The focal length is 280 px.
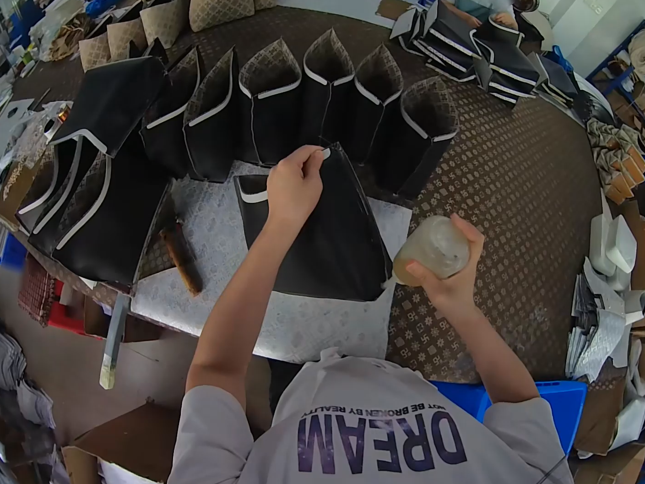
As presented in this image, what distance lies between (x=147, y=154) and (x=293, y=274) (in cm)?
47.9

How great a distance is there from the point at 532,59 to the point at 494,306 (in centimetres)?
158.1

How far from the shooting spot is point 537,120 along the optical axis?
1009 mm

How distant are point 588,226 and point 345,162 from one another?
126.2cm

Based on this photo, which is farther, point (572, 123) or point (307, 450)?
point (572, 123)

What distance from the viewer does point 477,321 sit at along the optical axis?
0.329 meters

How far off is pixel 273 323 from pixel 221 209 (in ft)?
1.041

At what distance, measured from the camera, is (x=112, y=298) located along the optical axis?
0.606m

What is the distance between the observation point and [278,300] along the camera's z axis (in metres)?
0.637

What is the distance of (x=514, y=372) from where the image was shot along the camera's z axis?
1.015 ft

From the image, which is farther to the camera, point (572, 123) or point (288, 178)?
point (572, 123)

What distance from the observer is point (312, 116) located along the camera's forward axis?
0.679 metres

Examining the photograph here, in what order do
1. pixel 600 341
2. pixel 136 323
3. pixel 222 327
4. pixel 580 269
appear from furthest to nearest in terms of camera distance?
pixel 136 323 > pixel 580 269 > pixel 600 341 > pixel 222 327

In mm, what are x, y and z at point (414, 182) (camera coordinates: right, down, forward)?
(225, -149, 662)

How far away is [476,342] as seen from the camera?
32.9 centimetres

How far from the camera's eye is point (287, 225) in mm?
349

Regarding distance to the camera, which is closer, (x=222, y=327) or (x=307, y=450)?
(x=307, y=450)

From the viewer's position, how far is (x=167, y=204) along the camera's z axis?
26.79 inches

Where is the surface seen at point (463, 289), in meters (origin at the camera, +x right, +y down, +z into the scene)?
(0.176, 0.060, 0.318)

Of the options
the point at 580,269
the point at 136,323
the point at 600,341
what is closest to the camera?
the point at 600,341

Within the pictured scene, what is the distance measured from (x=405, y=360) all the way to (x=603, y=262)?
98.8 cm

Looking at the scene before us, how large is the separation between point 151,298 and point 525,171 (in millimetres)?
1305

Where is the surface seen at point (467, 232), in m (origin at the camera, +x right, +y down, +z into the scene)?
(0.171, -0.012, 0.303)
